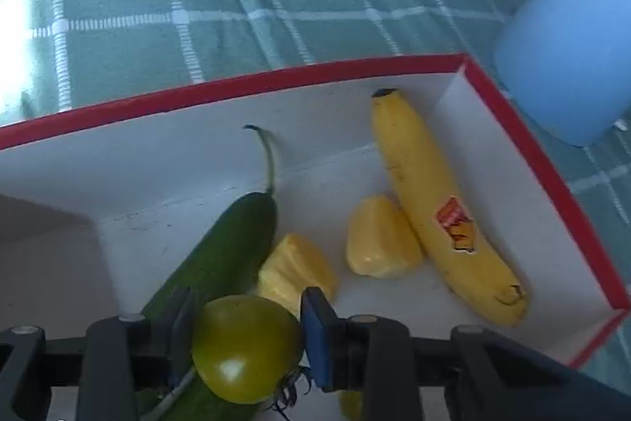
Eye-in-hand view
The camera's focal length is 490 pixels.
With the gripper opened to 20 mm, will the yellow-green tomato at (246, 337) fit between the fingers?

no

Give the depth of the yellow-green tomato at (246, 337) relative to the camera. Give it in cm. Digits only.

13

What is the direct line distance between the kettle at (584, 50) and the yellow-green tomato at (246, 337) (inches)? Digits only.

15

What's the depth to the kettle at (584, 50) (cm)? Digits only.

33

